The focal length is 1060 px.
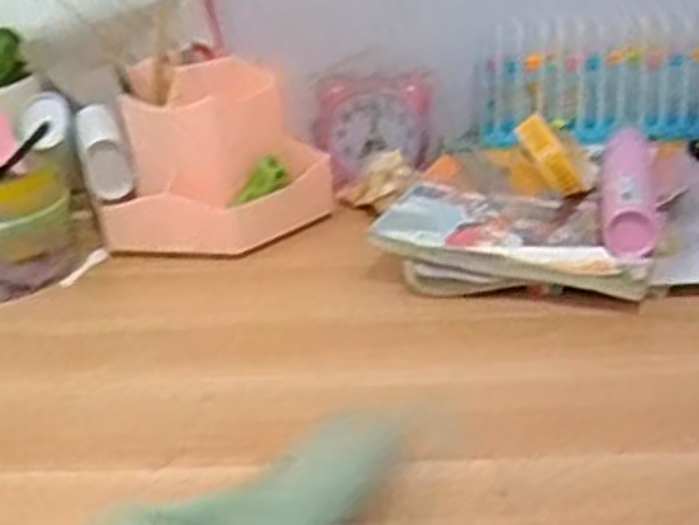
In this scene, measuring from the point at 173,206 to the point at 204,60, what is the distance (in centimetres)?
11.9

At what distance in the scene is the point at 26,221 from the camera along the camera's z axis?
73.3 cm

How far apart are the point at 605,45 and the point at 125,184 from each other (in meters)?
0.395

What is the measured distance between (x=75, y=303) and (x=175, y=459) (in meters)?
0.218

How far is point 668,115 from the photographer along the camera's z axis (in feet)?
2.799

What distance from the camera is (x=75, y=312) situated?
733 millimetres

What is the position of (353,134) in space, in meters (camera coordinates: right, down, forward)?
(0.004, -0.105, 0.881)

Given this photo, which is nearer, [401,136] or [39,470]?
[39,470]

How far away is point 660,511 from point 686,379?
0.122 metres

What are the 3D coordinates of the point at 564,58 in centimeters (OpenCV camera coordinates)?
(17.2, -16.2, 84.0)

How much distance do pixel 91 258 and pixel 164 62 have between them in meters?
0.155

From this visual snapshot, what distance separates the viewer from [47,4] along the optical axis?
2.797 feet

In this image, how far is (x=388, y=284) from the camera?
0.715 m

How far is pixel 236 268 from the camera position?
0.770 meters

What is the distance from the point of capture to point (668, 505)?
1.591 feet

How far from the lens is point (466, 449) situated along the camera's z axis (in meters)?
0.550

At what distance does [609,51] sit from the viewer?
2.810 feet

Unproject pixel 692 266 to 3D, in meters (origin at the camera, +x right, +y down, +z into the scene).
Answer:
(0.222, 0.002, 0.673)

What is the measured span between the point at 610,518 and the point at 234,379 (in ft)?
0.811
